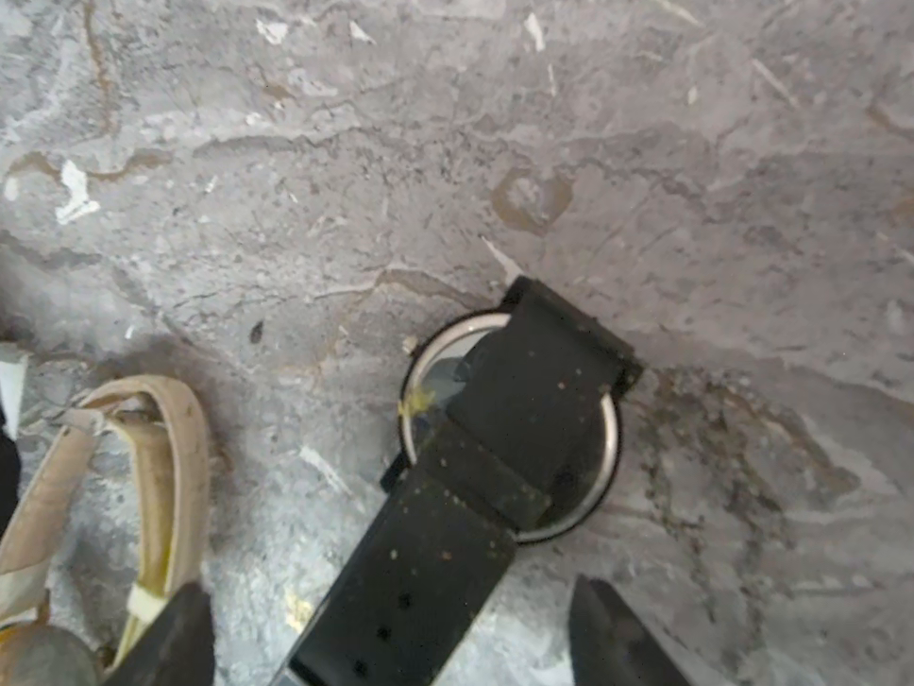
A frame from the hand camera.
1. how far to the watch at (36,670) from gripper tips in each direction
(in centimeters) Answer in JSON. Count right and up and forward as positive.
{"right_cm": -7.9, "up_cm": -4.7, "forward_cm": 2.2}
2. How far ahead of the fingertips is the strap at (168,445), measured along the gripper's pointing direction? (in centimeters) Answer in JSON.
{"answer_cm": 4.3}
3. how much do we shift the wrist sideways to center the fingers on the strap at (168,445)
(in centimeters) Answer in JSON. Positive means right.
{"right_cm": -5.1}
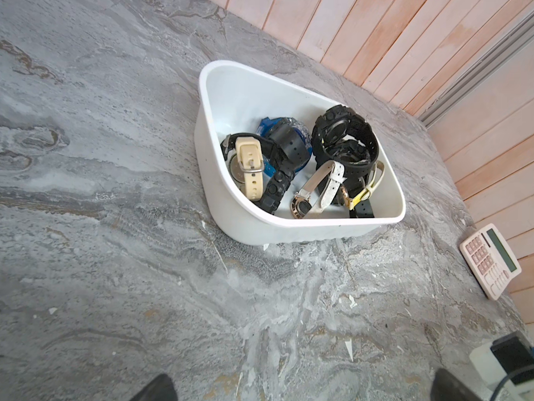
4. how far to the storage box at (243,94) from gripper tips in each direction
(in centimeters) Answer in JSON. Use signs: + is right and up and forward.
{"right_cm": -6.1, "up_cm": 8.7, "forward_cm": 23.7}
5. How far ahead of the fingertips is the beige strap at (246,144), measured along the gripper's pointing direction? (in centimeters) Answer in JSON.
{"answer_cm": 16.1}
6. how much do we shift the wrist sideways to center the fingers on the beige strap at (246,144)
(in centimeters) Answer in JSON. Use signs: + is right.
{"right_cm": -4.7}
